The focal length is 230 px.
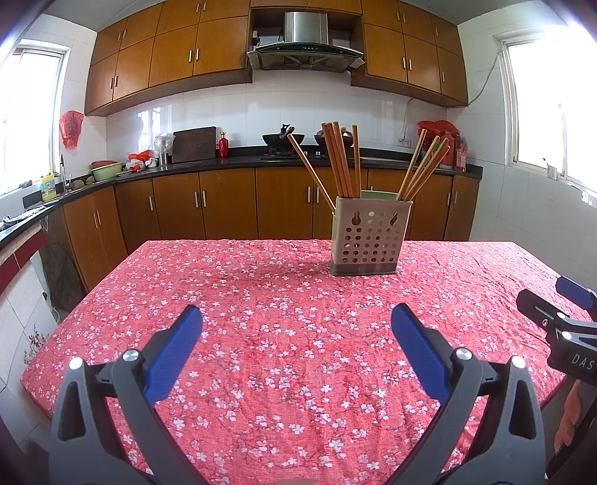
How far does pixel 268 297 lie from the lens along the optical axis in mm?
346

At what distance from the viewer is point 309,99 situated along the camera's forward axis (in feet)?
5.652

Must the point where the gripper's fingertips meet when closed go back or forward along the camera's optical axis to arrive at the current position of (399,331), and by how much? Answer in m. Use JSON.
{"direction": "back", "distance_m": 0.030}

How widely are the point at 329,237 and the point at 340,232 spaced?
127.6 centimetres

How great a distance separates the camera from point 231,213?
1500 millimetres

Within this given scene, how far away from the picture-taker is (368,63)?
1.305m

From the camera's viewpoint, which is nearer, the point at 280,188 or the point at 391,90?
the point at 280,188

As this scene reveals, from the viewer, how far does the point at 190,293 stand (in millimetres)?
345

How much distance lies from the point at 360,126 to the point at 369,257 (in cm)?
187.0

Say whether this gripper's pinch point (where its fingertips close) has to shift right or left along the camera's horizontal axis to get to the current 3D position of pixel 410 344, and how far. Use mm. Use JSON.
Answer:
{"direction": "right", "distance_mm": 51}

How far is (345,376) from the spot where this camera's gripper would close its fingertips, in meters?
0.146

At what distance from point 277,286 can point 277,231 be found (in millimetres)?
1223

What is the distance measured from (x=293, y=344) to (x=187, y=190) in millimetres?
1442

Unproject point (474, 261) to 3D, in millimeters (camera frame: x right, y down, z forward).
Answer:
(446, 45, 451)

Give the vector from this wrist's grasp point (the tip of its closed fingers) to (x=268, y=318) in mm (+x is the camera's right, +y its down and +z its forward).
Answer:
(-41, 68, 172)

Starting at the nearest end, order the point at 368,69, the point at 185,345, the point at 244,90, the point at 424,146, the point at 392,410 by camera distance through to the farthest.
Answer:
1. the point at 185,345
2. the point at 392,410
3. the point at 368,69
4. the point at 244,90
5. the point at 424,146

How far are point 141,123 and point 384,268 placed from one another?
241.0 centimetres

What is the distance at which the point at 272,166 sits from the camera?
1401mm

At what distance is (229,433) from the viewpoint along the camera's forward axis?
147 millimetres

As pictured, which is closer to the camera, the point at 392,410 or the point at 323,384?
the point at 392,410

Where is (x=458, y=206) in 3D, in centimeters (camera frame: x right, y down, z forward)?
(139.1, -32.6, 161.1)

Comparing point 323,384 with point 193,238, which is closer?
point 323,384

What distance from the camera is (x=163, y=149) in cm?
165.8

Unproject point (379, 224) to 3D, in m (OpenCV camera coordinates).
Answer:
(0.137, -0.033, 0.368)

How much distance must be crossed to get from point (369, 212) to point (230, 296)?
0.259 meters

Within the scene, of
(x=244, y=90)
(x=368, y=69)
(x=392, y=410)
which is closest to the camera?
(x=392, y=410)

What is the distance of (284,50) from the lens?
1.182m
